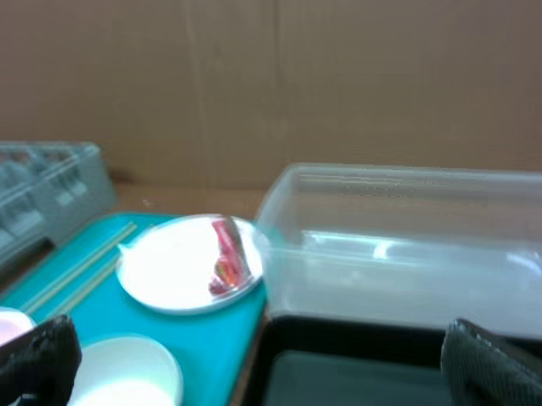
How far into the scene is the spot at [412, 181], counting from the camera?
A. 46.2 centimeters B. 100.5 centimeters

A

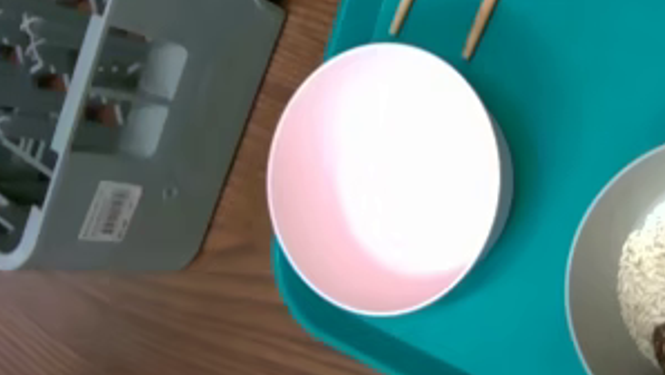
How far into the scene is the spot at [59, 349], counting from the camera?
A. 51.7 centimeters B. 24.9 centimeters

A

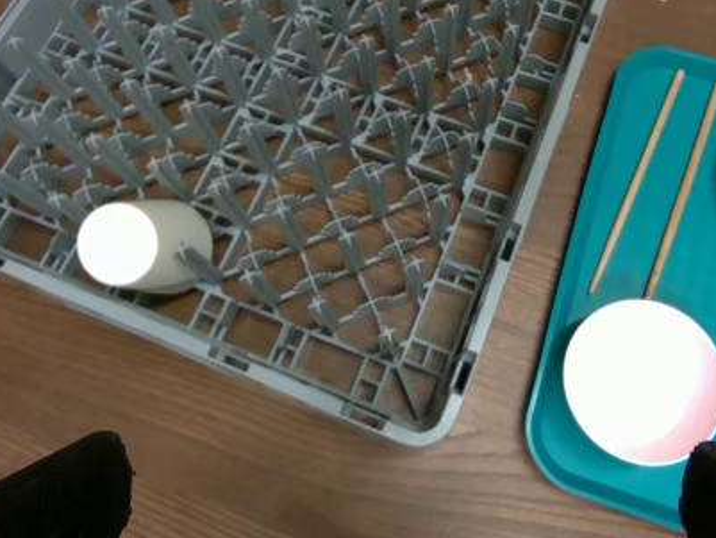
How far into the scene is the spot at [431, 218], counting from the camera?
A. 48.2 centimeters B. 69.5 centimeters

A

